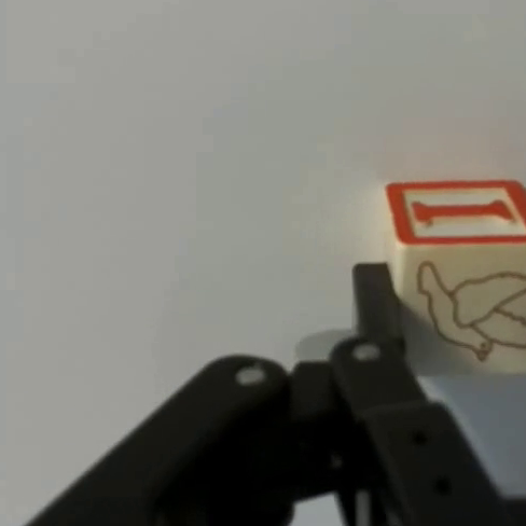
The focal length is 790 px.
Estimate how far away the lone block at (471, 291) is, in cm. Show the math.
True size ≈ 3.8 cm
Edge pixels: (470, 181), (473, 365)
Size in the image = sqrt((473 - 470)^2 + (365 - 181)^2) = 184 px
Distance = focal length * true size / size in the image = 790 * 3.8 / 184 = 16.3 cm
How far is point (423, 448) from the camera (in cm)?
9.5
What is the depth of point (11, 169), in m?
0.165
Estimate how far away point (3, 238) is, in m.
0.172
